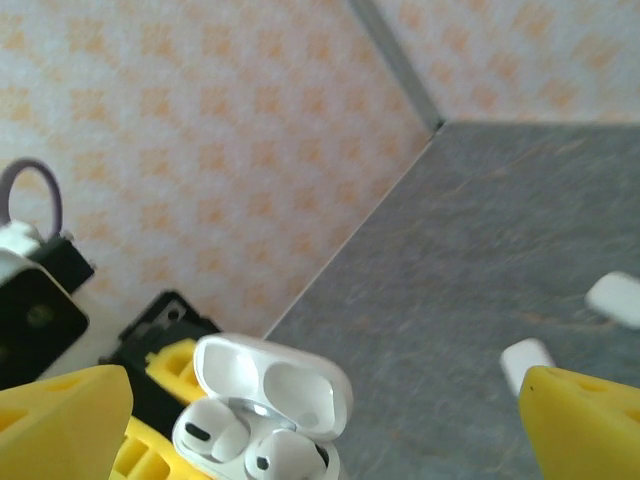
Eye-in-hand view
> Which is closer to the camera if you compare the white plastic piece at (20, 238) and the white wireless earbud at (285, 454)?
white wireless earbud
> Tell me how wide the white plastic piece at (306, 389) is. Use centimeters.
1.9
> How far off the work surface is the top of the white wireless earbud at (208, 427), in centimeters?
35.7
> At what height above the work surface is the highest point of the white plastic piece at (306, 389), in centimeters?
35.9
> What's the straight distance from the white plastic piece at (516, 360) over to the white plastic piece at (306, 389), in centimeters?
36.6
